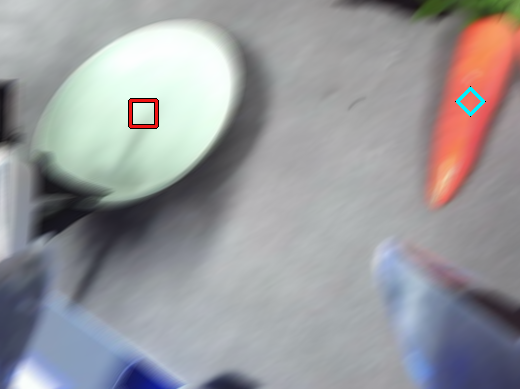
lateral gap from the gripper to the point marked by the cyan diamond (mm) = right by 170
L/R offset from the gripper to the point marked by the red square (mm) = left by 72
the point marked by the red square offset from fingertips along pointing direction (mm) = 321
